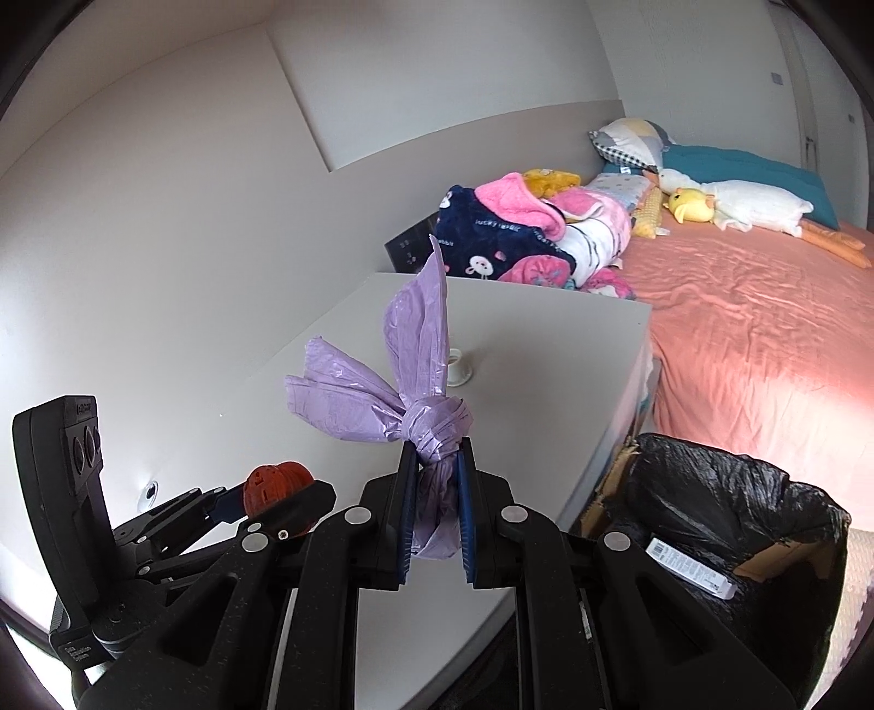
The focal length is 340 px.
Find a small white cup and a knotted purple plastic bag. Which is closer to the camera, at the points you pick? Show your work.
Small white cup: at (459, 366), depth ≈ 31.6 cm
Knotted purple plastic bag: at (405, 372), depth ≈ 13.5 cm
Compare the depths: 13.5 < 31.6
Answer: knotted purple plastic bag
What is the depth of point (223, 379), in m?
0.465
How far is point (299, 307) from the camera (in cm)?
53.8
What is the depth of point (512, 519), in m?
0.075
